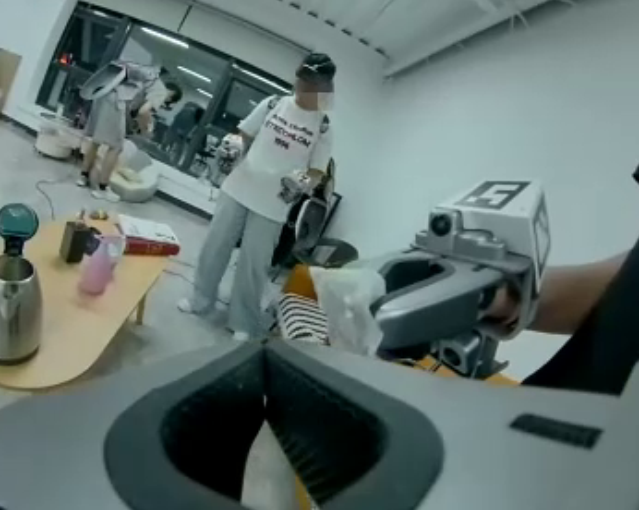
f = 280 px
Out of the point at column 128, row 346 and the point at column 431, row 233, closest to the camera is the point at column 431, row 233.
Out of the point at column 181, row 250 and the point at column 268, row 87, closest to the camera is the point at column 181, row 250.
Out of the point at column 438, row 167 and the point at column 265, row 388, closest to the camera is the point at column 265, row 388.
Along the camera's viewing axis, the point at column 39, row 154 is 2.1 m out.
